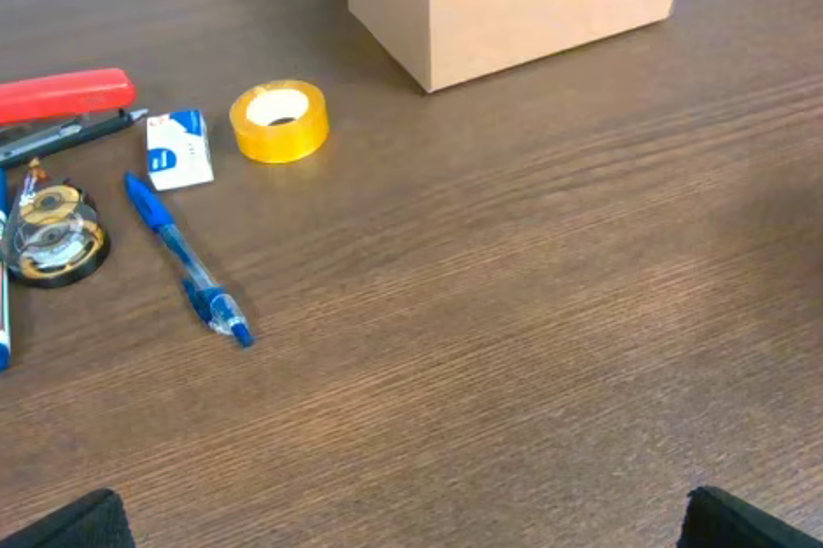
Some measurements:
Would panning the wrist camera slightly right bring the tape at (281, 121) nearer the image centre? Answer: no
Suppose the planner flips the frame vertically. Which side, right or left, holds the tape at (281, 121)? Answer: left
